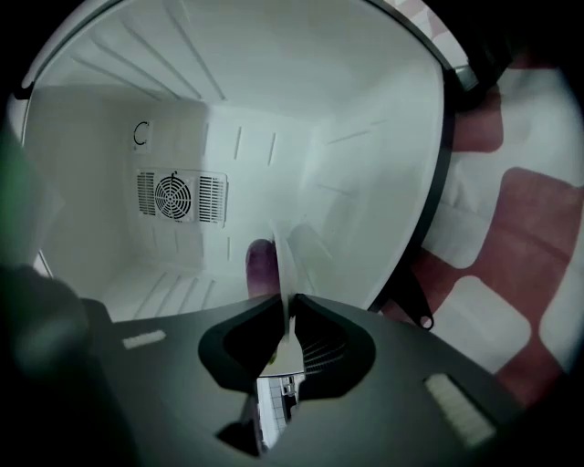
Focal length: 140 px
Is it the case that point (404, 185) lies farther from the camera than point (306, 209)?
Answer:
nope
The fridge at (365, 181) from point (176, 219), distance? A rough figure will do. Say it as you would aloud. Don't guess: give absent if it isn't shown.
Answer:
thirty-three centimetres
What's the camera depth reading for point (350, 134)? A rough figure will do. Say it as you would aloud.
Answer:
thirteen centimetres
